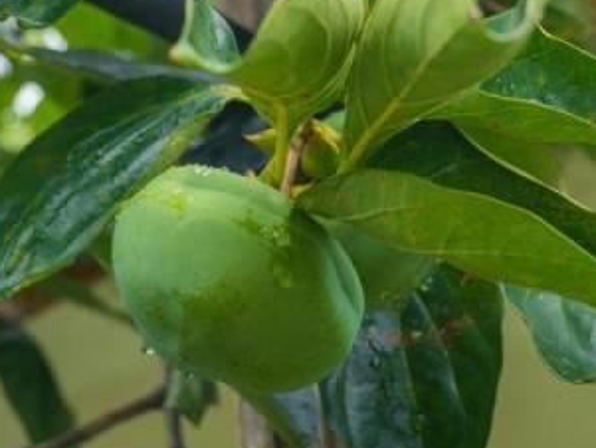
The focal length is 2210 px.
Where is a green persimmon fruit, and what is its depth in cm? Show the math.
Position in the image: (234, 280)
Endpoints: (121, 209), (345, 353)
Span in the image = sqrt((345 - 121)^2 + (353 - 209)^2) = 266 px
Physical span: about 6.2 cm
Depth = focal length * physical span / span in the image = 2210 * 6.2 / 266 = 51.5 cm
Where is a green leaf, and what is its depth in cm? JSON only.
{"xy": [515, 230], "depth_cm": 50.4}
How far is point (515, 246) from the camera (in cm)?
50.8
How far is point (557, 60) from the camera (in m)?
0.553
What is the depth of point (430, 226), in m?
0.517
